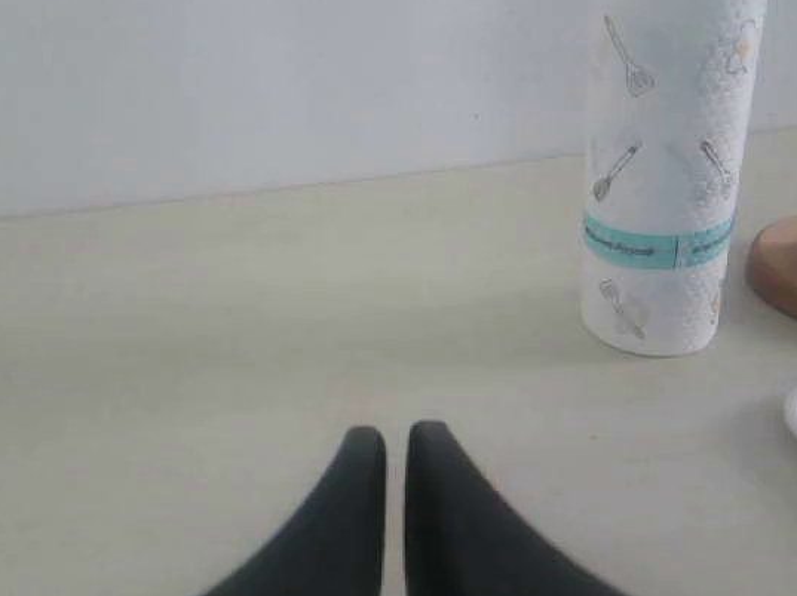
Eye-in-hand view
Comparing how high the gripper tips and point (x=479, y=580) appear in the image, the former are higher.
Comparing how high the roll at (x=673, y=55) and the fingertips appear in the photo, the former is higher.
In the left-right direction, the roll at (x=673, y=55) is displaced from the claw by 124 mm right.
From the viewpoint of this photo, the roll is 333 mm away.
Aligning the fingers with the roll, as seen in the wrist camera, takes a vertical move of 65 mm up.
